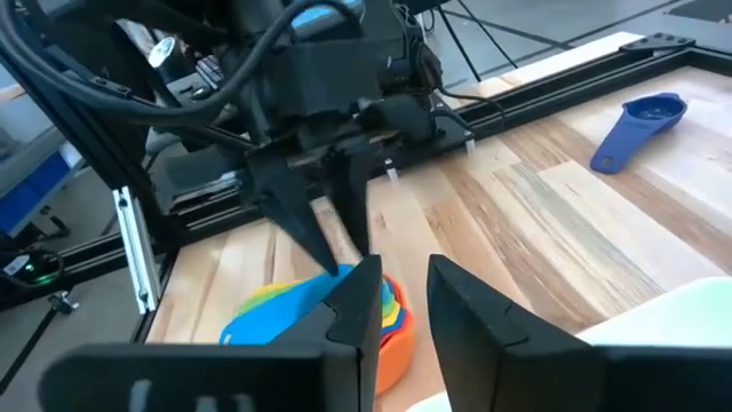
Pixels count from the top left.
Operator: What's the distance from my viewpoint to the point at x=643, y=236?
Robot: 0.305 meters.
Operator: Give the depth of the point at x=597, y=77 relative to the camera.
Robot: 0.492 meters.
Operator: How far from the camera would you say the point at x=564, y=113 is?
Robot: 0.486 meters.
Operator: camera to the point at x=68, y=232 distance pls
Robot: 2.532 meters.
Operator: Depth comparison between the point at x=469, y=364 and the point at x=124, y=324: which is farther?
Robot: The point at x=124, y=324.
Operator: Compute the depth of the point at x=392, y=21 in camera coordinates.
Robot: 0.388 meters.
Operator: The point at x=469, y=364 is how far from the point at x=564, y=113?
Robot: 0.495 meters.
